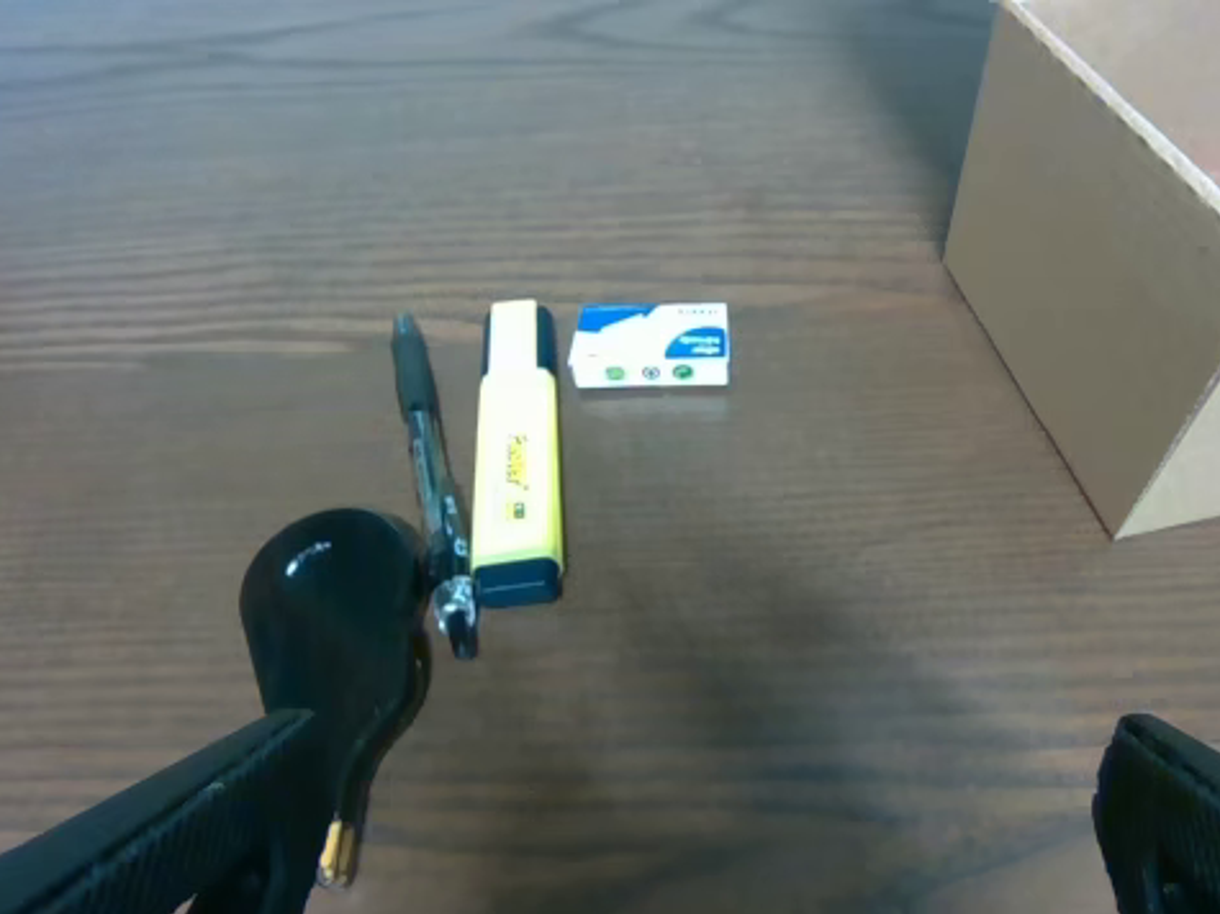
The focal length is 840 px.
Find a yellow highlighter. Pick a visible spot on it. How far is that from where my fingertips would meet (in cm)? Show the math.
Where the fingertips would meet: at (700, 758), depth ≈ 9.5 cm
Yellow highlighter: at (514, 465), depth ≈ 24.9 cm
Ahead = object depth - fingertip depth = 24.9 - 9.5 = 15.4 cm
Right of the fingertips ≈ -5.7 cm
Down from the fingertips ≈ -3.3 cm
Distance = √(ahead² + right² + down²) = √(15.4² + (-5.7)² + (-3.3)²) = 16.7 cm
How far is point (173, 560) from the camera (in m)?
0.25
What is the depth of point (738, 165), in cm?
37.0
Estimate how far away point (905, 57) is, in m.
0.42
